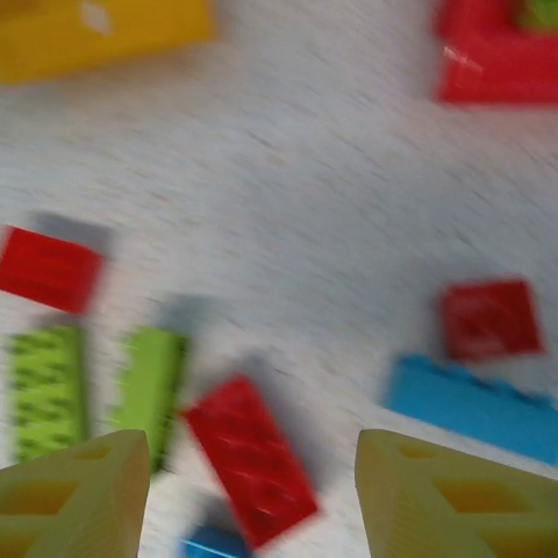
<question>In image coordinates, is the end effector's position right of the red lego at column 491, row 316? Yes or no?</question>
<answer>No.</answer>
<question>Would the gripper fingertips be able to reach the blue lego at column 477, row 406 by moving at most 0.21 meters in a straight line? Yes or no?</question>
<answer>Yes.</answer>
<question>quick one: in the image, would the blue lego at column 477, row 406 go down or up to get to the red lego at column 491, row 316?</question>
<answer>Up.</answer>
<question>So if the arm pushes the gripper 0.2 meters forward, do the fingertips end up past the red lego at column 491, row 316 or not? Yes or no?</question>
<answer>Yes.</answer>
